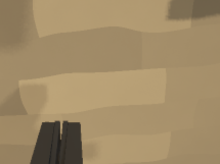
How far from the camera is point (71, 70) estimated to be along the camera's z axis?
0.678ft

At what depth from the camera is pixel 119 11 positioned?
0.617ft

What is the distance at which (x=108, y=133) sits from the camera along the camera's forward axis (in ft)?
0.788

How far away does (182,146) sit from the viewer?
0.839 feet
